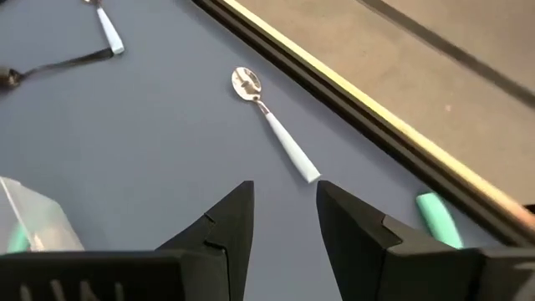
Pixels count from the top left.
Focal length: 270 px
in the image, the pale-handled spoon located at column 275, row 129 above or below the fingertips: above
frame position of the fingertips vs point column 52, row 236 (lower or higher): higher
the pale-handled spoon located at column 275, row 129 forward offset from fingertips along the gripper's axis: 7 in
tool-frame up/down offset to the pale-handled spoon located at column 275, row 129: down 1 in
